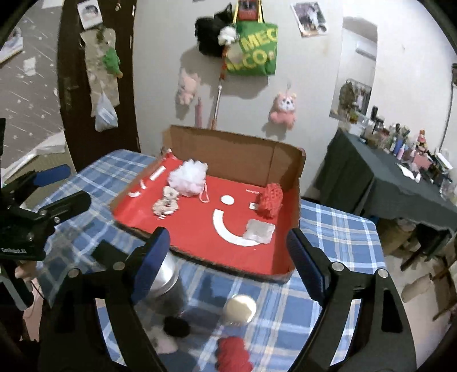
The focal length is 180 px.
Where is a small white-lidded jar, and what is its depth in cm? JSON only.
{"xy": [240, 308], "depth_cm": 16.7}
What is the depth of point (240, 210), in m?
0.406
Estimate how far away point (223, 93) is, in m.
1.224
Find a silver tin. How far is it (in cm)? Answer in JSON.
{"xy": [168, 280], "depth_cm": 14.7}
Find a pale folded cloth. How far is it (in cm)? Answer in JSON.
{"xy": [258, 231], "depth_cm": 34.4}
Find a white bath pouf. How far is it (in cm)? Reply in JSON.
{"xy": [187, 178], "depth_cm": 39.8}
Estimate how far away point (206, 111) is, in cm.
134.9
